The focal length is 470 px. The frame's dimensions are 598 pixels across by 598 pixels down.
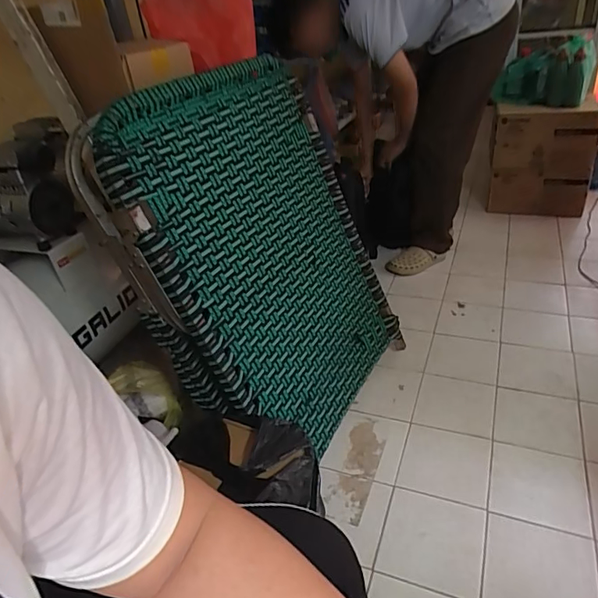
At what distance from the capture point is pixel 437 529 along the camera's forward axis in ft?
3.335

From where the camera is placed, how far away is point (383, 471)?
1.150 m

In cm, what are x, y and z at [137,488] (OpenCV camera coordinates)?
(-10.3, 12.1, 30.3)

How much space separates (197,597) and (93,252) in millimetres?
1104

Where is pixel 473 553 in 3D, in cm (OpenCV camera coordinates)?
(35.5, 51.8, 96.4)

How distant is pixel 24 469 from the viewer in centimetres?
22.6

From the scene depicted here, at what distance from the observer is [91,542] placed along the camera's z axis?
281mm

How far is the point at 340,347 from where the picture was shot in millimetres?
1235

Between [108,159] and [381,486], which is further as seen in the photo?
[381,486]

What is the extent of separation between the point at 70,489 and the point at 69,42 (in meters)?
0.998

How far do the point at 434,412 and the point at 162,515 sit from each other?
108.6 centimetres

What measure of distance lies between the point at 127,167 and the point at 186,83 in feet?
0.832

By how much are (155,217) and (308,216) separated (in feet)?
1.542

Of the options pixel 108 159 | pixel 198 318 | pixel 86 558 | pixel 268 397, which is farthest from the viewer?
pixel 268 397

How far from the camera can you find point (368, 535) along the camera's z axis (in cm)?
102.0

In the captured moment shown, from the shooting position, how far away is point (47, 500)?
251 mm

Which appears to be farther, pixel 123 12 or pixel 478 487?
pixel 123 12

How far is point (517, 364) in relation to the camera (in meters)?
1.444

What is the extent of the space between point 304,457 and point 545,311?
124.9 cm

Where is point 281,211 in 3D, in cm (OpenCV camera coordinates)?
(-4.1, -20.5, 110.7)

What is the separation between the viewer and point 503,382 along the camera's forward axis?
4.544ft

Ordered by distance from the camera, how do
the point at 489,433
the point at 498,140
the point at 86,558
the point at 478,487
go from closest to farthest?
1. the point at 86,558
2. the point at 478,487
3. the point at 489,433
4. the point at 498,140

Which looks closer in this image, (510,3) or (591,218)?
(510,3)
